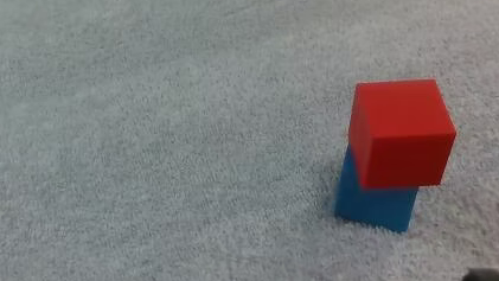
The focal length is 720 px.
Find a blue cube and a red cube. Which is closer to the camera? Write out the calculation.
Blue cube: pixel (383, 208), depth ≈ 40.2 cm
Red cube: pixel (402, 133), depth ≈ 34.5 cm
Comparison: 34.5 < 40.2
Closer: red cube
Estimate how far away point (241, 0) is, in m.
0.593
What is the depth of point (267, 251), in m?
0.410
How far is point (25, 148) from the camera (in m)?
0.482
